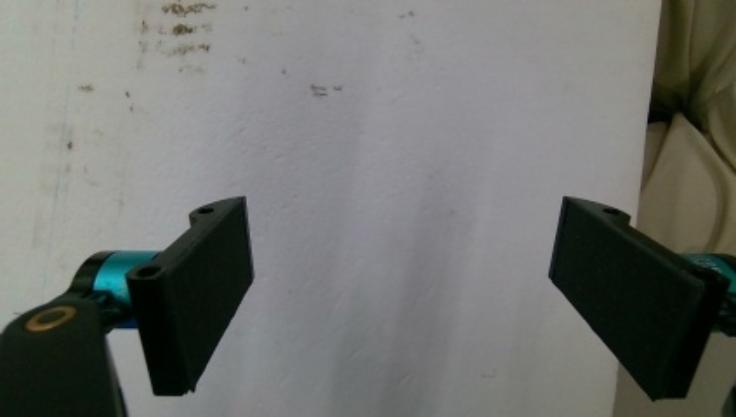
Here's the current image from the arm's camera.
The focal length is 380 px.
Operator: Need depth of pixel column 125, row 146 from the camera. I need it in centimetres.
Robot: 19.9 cm.
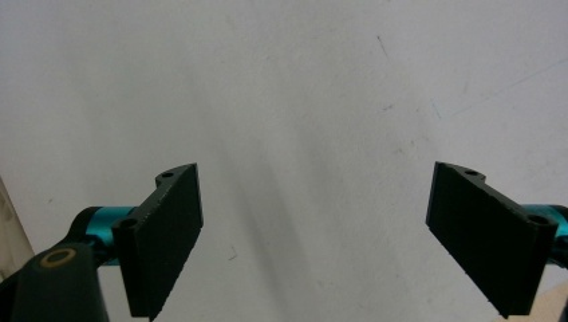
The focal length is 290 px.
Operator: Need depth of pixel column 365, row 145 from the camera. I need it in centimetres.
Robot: 17.9 cm.
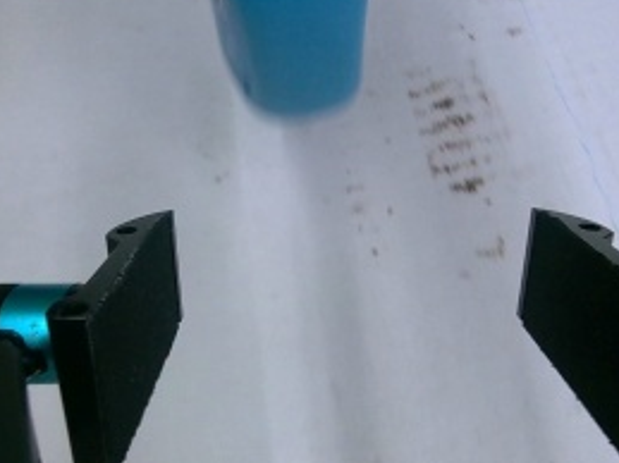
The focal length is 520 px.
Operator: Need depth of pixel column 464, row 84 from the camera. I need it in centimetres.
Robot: 26.8 cm.
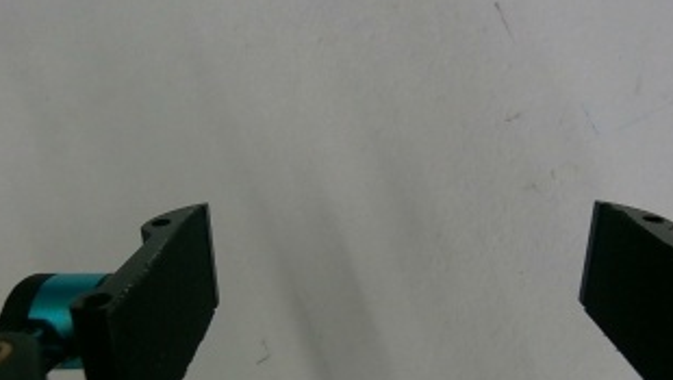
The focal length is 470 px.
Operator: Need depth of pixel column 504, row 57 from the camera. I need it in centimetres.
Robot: 18.3 cm.
